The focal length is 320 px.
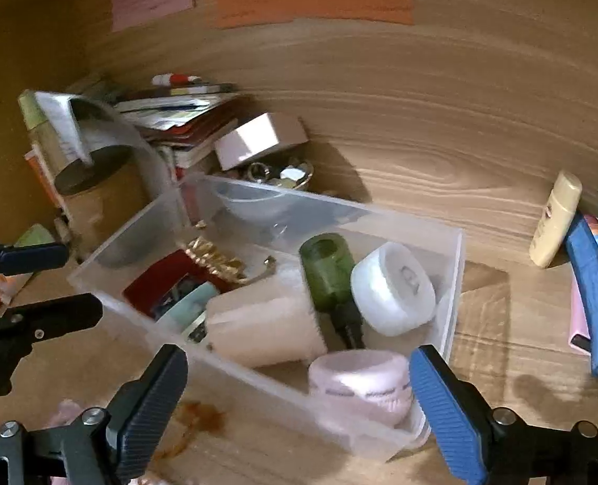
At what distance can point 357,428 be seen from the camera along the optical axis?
0.123m

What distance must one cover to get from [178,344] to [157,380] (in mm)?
83

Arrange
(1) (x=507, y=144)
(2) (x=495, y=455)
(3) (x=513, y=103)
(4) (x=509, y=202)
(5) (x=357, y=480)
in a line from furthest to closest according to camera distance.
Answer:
1. (4) (x=509, y=202)
2. (1) (x=507, y=144)
3. (3) (x=513, y=103)
4. (5) (x=357, y=480)
5. (2) (x=495, y=455)

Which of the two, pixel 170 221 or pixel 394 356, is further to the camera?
pixel 170 221

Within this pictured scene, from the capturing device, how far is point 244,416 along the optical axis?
19.7 centimetres

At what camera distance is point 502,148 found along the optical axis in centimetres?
27.3

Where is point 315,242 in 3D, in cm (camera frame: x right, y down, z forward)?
(1.2, 0.0, 24.8)

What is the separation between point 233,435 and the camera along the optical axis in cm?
18.6

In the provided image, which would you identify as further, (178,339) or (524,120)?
(524,120)

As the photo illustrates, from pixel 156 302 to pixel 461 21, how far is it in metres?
0.369

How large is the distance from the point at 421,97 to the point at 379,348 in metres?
0.235

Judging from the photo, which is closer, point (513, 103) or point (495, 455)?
point (495, 455)

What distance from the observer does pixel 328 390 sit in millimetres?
152

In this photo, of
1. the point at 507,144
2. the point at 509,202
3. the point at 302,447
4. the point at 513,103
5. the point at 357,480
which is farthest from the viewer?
the point at 509,202

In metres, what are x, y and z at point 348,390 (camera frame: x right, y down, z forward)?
(0.025, 0.073, 0.148)

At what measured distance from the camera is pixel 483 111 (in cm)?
26.1

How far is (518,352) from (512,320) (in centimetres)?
3.4

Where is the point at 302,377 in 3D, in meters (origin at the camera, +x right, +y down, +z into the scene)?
(0.003, 0.095, 0.216)

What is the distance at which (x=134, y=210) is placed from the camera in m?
0.308

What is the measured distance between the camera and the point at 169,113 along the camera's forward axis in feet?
0.926

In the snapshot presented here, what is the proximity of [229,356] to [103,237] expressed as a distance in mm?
167

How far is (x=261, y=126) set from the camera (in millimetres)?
292

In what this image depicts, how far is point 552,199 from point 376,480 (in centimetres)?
28.9
